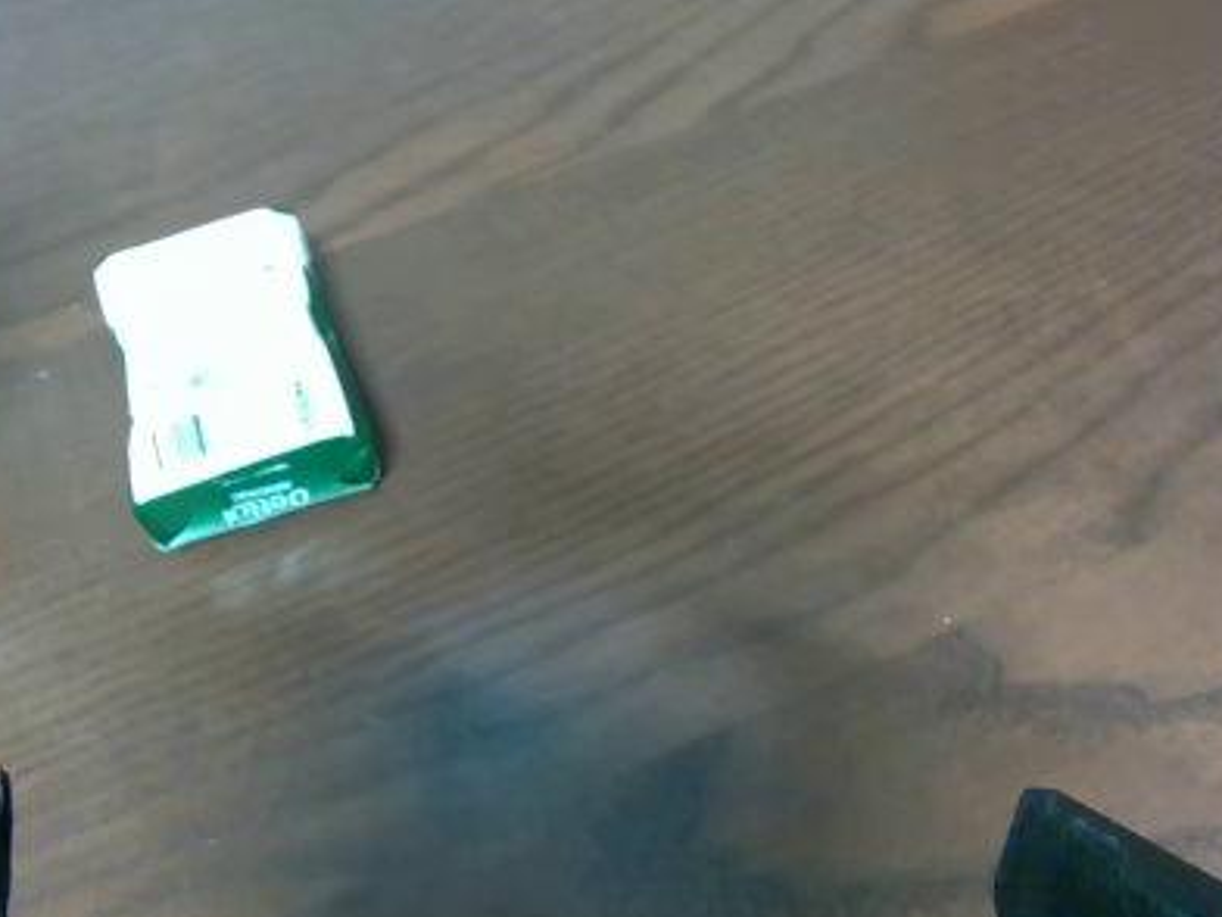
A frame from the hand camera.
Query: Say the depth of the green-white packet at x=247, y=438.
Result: ~23.4 cm
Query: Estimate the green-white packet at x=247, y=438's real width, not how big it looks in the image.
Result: ~5.1 cm
